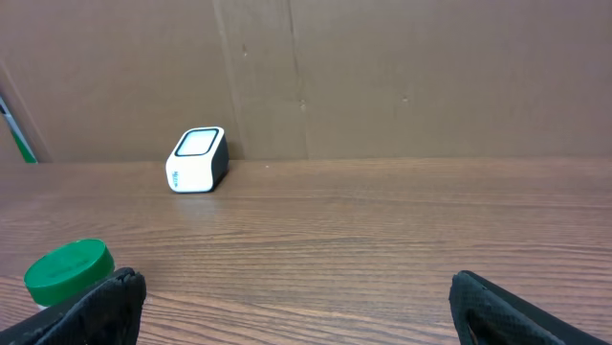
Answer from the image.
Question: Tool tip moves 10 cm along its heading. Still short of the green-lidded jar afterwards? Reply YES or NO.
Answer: YES

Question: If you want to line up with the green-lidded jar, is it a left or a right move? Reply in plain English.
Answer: For the green-lidded jar, it's left.

